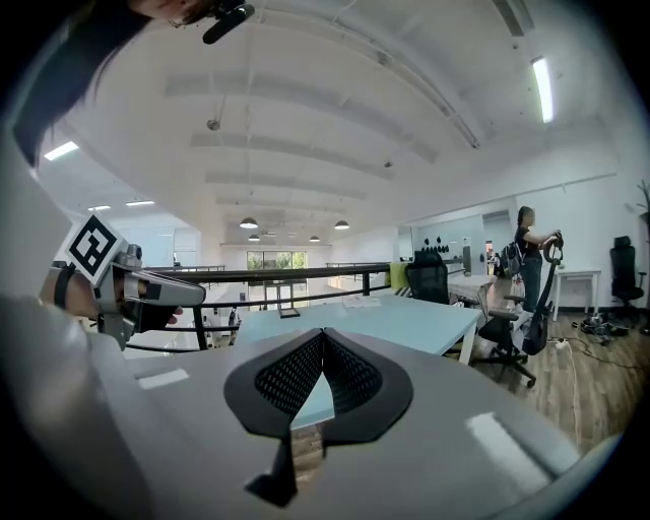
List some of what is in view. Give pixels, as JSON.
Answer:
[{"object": "person", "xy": [530, 255]}, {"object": "office chair", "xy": [508, 334]}]

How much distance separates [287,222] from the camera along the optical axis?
21.410 ft

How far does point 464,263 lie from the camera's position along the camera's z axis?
264.2 centimetres

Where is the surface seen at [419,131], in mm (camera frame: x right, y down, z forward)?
(1875, -2417, 2310)

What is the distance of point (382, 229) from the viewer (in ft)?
16.26

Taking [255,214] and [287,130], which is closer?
[287,130]

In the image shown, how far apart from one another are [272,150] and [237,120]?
3.208 ft

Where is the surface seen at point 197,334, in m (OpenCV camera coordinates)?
(-0.883, 0.566, 0.798)

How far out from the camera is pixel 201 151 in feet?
8.26

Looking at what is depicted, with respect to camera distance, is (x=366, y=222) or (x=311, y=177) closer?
(x=311, y=177)

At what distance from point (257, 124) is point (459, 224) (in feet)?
19.30

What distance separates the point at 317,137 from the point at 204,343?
3.73m

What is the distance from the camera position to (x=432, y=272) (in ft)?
4.72

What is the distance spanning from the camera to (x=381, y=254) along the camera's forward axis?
4979 millimetres

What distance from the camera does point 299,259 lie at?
6938mm

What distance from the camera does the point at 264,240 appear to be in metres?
6.34

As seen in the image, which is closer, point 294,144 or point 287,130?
point 287,130

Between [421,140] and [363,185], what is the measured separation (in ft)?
7.59
